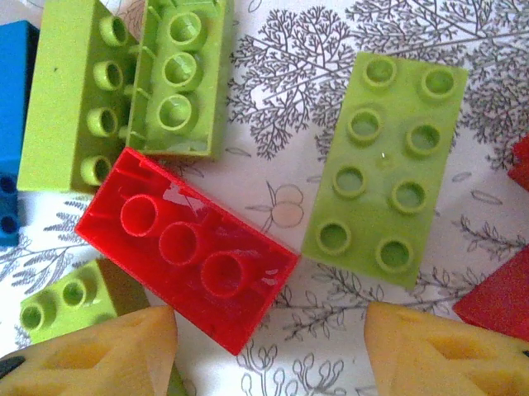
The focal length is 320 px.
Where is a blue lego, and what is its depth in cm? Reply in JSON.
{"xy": [19, 36], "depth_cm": 10.6}
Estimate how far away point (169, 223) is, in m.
0.101
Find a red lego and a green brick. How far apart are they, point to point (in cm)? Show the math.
Red lego: pixel (202, 260), depth: about 9.8 cm
Green brick: pixel (372, 216), depth: about 8.9 cm
Difference across the image: about 5.0 cm
Depth difference = 9.8 - 8.9 = 0.9 cm
Total distance = sqrt(difference across the image^2 + depth difference^2) = sqrt(5.0^2 + 0.9^2) = 5.1 cm
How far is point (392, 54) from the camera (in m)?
0.113
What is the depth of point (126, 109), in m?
0.118
